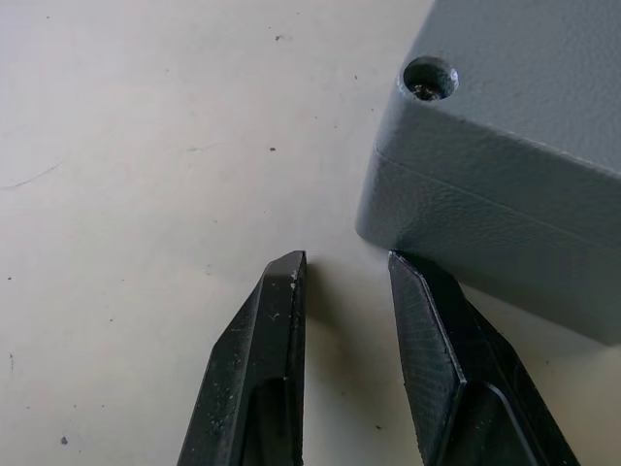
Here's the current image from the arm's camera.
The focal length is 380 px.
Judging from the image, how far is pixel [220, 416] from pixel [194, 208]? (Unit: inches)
2.5
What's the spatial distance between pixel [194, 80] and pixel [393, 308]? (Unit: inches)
3.7
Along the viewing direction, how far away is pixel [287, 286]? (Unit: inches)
3.0
